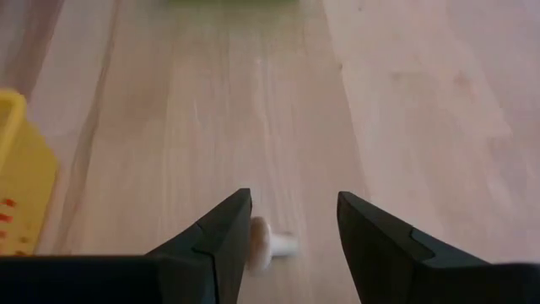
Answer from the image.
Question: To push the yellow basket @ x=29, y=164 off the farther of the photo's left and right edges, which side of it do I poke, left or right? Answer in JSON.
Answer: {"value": "left"}

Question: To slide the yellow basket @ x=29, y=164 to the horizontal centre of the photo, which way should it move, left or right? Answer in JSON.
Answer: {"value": "right"}

